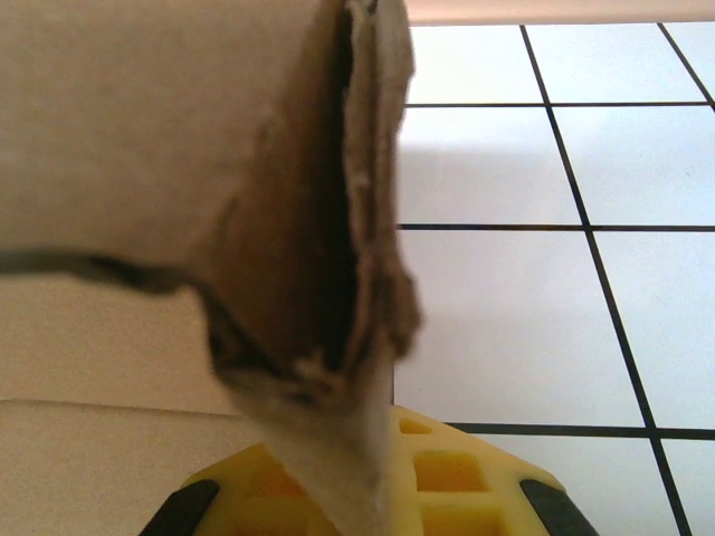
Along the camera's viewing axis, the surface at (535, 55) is 0.308 metres out.
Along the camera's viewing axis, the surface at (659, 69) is 0.292 metres out.
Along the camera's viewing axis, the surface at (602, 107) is 0.273 metres out.
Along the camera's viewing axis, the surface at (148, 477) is 0.164 metres out.
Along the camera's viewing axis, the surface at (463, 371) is 0.183 metres out.
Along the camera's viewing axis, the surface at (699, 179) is 0.237 metres out.
